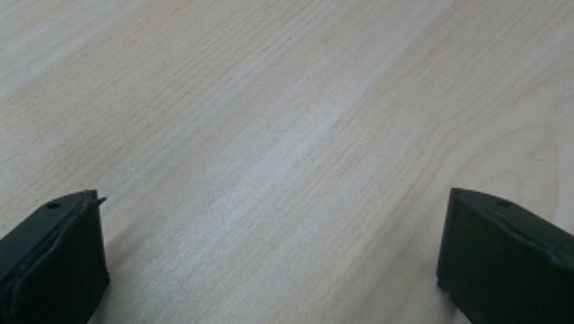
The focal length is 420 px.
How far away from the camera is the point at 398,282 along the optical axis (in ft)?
0.34

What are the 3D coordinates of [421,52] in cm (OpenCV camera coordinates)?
(4.4, -3.6, 14.6)

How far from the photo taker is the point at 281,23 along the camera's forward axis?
0.483 feet

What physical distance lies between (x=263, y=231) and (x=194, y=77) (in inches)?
2.19

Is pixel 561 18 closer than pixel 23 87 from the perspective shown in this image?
No

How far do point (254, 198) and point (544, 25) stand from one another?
0.12 metres

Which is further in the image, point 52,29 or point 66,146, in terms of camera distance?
point 52,29

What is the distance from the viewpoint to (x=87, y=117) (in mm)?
119

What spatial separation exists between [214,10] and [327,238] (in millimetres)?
91

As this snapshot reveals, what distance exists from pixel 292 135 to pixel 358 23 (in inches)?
2.11

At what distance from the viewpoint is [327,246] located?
107mm

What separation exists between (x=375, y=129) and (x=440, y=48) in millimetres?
43

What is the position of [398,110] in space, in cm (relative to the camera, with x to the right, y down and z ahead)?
(3.3, -1.6, 13.3)

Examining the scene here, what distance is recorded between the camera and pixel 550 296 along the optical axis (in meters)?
0.07

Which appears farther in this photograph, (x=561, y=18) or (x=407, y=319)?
(x=561, y=18)

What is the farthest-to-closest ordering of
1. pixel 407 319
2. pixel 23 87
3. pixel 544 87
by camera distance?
pixel 544 87
pixel 23 87
pixel 407 319

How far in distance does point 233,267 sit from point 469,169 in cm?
7.2

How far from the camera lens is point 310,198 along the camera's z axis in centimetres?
11.4

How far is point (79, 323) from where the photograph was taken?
0.235 ft

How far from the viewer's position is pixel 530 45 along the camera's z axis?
0.15 meters

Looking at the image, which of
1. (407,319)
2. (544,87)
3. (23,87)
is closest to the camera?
(407,319)

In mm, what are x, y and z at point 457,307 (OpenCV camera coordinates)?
(41, 35, 103)

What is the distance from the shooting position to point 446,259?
10.1 cm
